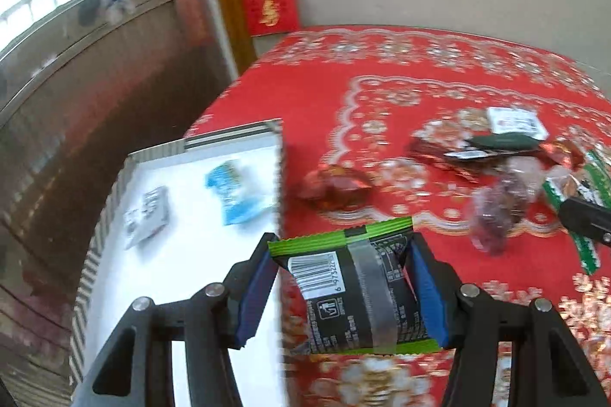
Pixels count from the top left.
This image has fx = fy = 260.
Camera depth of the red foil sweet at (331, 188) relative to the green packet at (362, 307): farther.
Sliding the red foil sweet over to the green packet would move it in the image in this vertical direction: down.
